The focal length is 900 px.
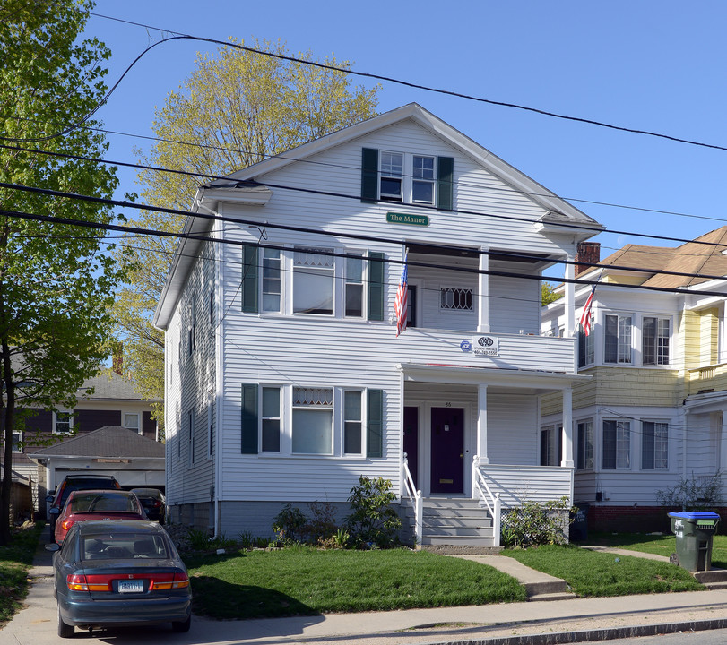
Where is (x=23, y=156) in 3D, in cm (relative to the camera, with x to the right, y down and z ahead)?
(-757, -370, 1994)

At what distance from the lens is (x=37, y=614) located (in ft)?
42.7

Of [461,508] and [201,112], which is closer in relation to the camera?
[461,508]

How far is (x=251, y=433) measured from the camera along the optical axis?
794 inches

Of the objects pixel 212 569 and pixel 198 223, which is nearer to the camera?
pixel 212 569

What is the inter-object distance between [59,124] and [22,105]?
84 centimetres

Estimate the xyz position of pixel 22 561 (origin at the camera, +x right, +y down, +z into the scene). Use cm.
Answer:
(-710, 498, 1866)

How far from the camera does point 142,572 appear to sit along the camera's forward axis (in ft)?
36.6

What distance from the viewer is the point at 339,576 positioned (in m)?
14.4

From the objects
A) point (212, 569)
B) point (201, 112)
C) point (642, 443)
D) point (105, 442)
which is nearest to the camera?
point (212, 569)

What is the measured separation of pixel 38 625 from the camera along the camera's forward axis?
40.0 feet

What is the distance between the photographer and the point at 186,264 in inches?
1043

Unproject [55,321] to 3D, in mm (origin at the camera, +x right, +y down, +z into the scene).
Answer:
(-7483, -33, 21719)

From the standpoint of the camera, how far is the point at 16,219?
19953 mm

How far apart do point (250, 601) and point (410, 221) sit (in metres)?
11.3

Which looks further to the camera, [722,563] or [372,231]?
[372,231]

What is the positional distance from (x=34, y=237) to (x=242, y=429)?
6.39 metres

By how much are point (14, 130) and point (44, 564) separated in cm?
928

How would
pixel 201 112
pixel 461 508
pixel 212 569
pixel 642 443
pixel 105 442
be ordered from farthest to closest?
pixel 105 442 → pixel 201 112 → pixel 642 443 → pixel 461 508 → pixel 212 569

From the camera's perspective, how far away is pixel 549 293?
38531mm

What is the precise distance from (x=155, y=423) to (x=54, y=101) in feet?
97.3

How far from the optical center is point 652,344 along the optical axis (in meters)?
27.3

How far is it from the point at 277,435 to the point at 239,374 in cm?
166
